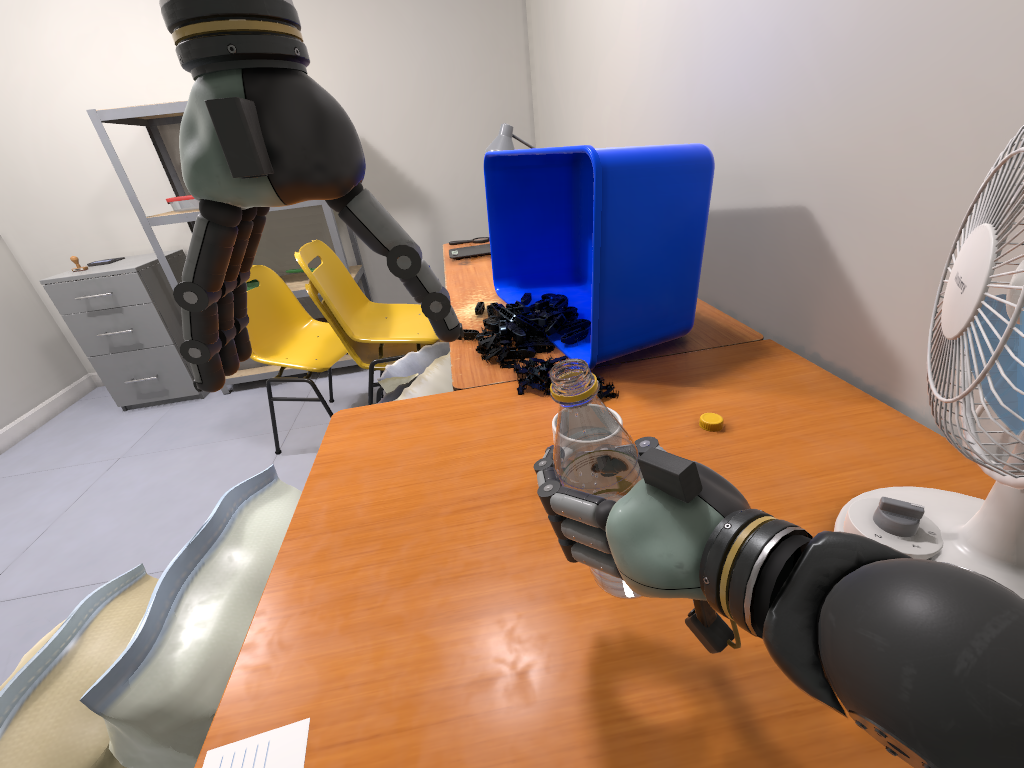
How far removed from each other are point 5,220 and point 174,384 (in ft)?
4.164

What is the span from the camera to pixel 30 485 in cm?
201.2

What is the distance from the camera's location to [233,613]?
598mm

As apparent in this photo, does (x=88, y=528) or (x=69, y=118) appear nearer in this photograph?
(x=88, y=528)

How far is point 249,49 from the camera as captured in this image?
0.667 ft

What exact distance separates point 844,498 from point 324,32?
2967 millimetres

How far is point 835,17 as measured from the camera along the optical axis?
0.639m

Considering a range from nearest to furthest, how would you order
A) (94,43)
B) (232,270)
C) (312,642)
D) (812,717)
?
(232,270) < (812,717) < (312,642) < (94,43)

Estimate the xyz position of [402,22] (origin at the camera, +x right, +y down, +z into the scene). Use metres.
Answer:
(-0.573, -1.892, 2.318)

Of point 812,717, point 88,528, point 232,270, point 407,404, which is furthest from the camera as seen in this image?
point 88,528

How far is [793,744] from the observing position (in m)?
0.308

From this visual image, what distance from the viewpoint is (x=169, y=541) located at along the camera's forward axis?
1.606 meters

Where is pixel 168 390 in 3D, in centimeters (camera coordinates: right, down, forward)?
(-196.7, 3.7, 253.6)

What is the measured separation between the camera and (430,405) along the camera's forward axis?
0.770 m

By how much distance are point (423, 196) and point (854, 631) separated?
114.66 inches

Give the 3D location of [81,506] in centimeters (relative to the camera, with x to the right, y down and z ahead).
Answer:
(-178.7, 50.9, 183.8)

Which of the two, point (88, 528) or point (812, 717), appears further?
point (88, 528)

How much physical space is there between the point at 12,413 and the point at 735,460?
11.460 feet

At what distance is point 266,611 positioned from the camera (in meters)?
0.444

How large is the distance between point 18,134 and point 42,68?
14.57 inches

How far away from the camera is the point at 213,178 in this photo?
0.217 m

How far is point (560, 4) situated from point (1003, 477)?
221.9cm

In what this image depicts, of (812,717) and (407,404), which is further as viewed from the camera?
(407,404)
